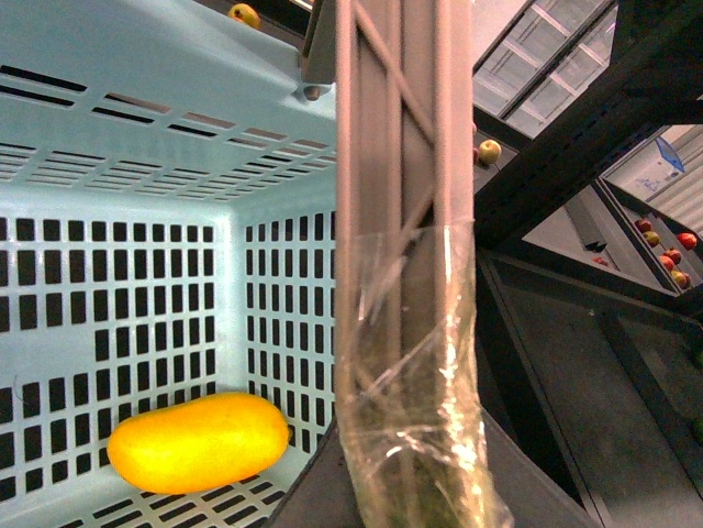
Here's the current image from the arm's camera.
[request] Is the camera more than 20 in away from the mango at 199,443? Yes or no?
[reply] No
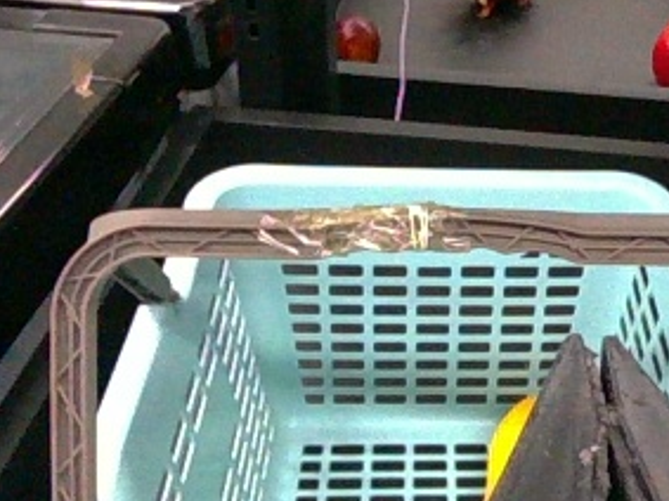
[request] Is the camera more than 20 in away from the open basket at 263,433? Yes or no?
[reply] Yes
